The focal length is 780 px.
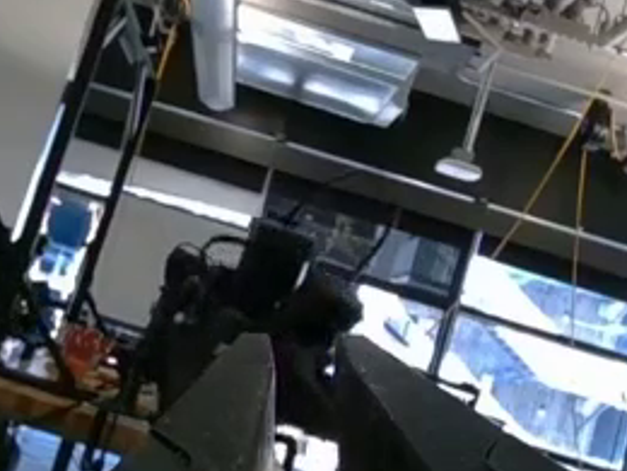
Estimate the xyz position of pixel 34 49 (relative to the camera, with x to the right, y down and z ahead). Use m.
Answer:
(-1.490, -0.992, 4.093)

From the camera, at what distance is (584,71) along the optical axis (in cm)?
400.0

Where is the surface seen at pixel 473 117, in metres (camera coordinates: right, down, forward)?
(0.862, -0.644, 4.385)

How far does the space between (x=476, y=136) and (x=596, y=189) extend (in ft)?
2.524

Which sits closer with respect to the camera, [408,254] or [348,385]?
[348,385]

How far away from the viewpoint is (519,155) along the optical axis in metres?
4.648

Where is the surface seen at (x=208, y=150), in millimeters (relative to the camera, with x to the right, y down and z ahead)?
(-632, -501, 4652)

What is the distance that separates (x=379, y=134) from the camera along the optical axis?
466.5 centimetres

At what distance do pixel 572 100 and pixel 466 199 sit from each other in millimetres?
772

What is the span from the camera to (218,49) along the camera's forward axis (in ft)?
12.890

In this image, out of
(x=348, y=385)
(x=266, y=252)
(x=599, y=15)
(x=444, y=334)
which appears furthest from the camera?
(x=444, y=334)

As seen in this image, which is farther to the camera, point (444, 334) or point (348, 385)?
point (444, 334)

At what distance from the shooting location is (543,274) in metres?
4.535

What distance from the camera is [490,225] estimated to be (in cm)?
457.0

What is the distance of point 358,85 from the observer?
14.469 feet

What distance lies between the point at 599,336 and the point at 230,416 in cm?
470.1

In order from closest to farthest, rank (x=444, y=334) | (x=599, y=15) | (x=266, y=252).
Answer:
(x=266, y=252), (x=599, y=15), (x=444, y=334)

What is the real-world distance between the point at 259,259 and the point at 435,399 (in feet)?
1.890

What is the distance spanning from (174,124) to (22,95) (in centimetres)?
93.7

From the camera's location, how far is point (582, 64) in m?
3.938

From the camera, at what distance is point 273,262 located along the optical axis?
0.653 metres

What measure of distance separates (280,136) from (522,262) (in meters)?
1.555
